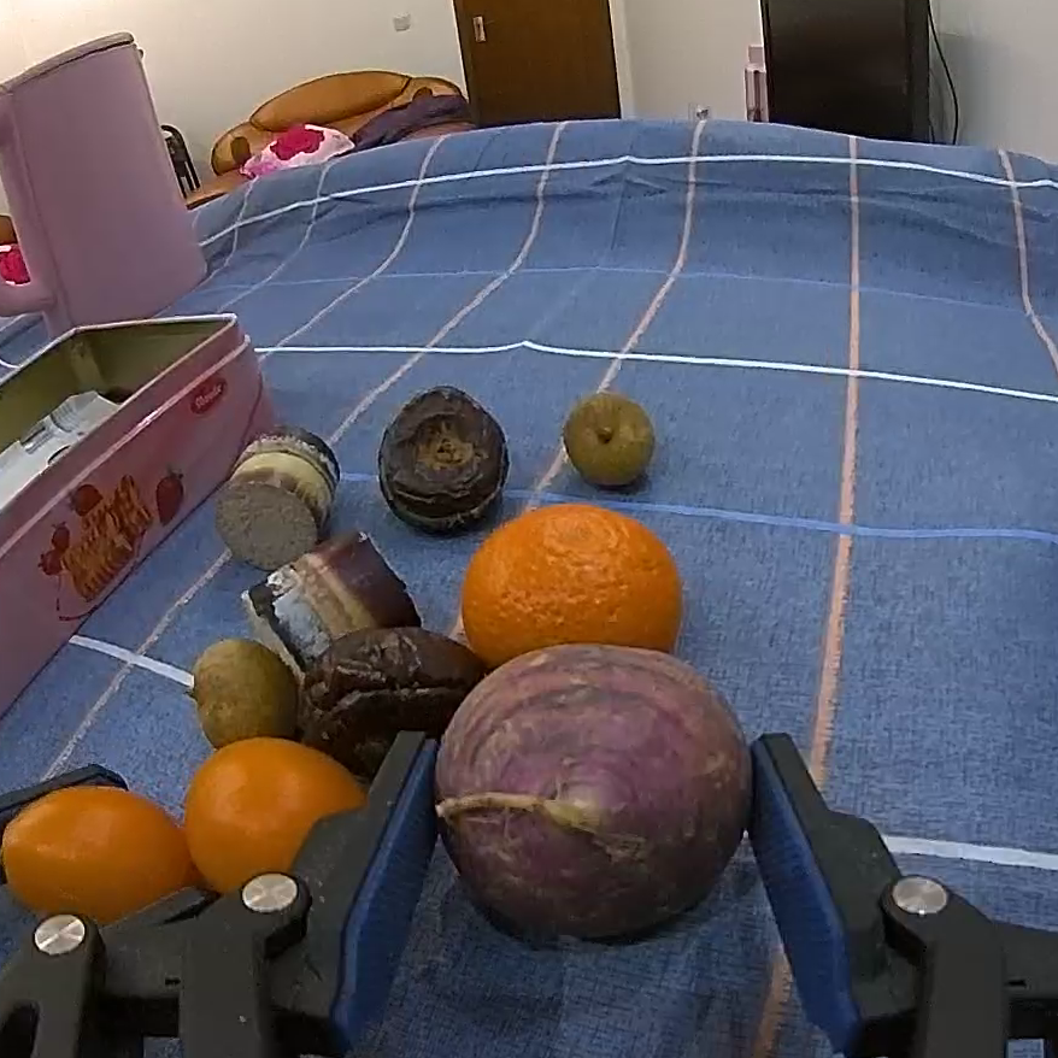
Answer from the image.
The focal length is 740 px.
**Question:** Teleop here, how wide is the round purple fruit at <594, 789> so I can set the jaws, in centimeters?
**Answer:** 5 centimeters

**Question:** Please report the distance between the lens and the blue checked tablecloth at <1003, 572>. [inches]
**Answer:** 7 inches

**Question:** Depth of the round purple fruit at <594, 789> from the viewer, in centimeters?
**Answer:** 9 centimeters

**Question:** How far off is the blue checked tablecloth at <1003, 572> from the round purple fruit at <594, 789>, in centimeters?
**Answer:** 13 centimeters

